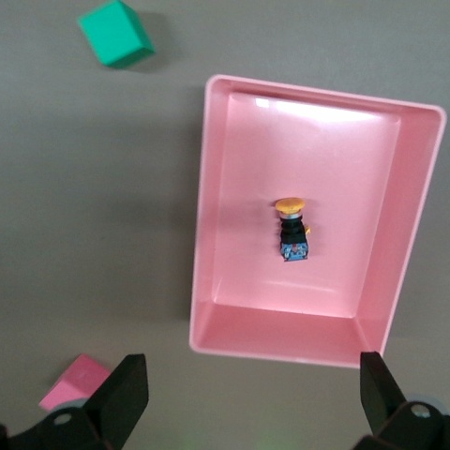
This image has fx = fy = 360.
From the fingertips, the distance to the button seen at column 293, row 230 comes to 312 millimetres.
In the wrist camera image, pointing straight at the pink tray seen at column 416, row 216 requires the gripper to move up.
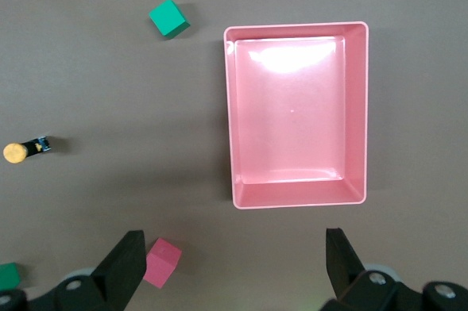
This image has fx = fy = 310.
From the fingertips, the distance to the pink tray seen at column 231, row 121 comes to 407 millimetres.
